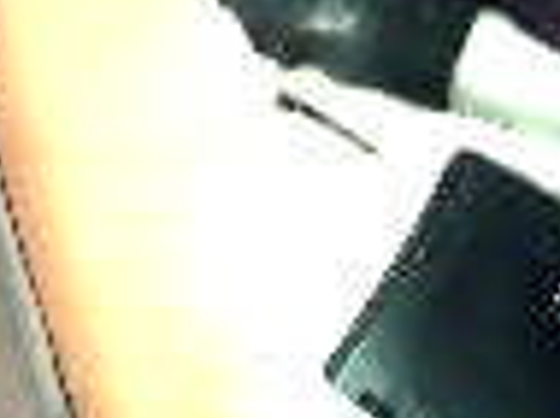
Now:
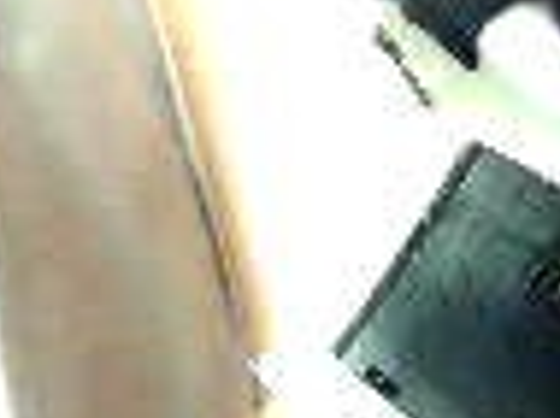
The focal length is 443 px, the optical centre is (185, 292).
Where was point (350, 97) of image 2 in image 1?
out of view
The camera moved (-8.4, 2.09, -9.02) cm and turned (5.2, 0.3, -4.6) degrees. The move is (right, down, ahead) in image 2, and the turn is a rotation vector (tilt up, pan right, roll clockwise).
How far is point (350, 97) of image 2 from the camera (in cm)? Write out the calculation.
Match in image 1: out of view, so can't triangulate
Estimated depth ~ 21.1 cm
